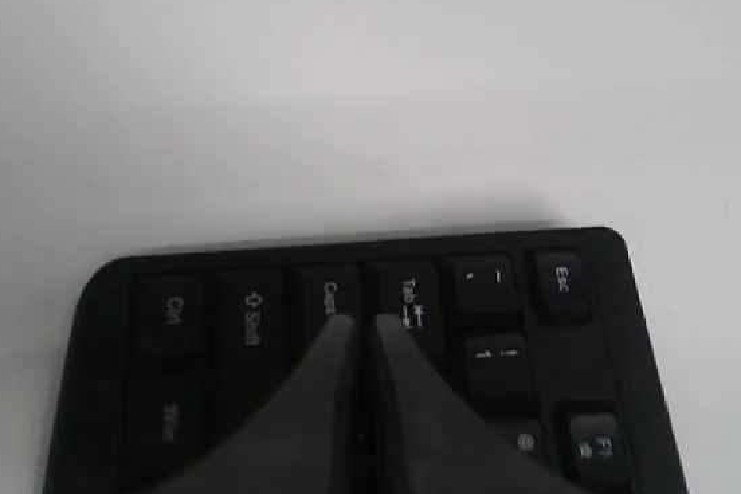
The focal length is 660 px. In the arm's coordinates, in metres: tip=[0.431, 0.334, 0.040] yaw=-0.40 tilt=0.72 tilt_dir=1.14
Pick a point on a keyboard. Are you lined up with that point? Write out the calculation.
Keyboard: pixel (526, 320)
Spot straight below the gripper: (351, 417)
Error right in the image ≈ 0.042 m
Error up in the image ≈ 0.022 m
Image right, in the arm's axes = (cos(yaw), sin(yaw)) = (cos(-0.40), sin(-0.40)) = (0.921, -0.389)
Image up, in the arm's axes = (-sin(yaw), cos(yaw)) = (0.389, 0.921)
Move = error right · image right + error up · image up = 0.042 · (0.921, -0.389) + 0.022 · (0.389, 0.921) = (0.047, 0.004) m
New position = tip + move = (0.431, 0.334) + (0.047, 0.004) = (0.478, 0.338) m
Length of the move = √(0.047² + 0.004²) = 0.047 m
Lined up (within 0.02 m)? 0.047 ≥ 0.02, so no
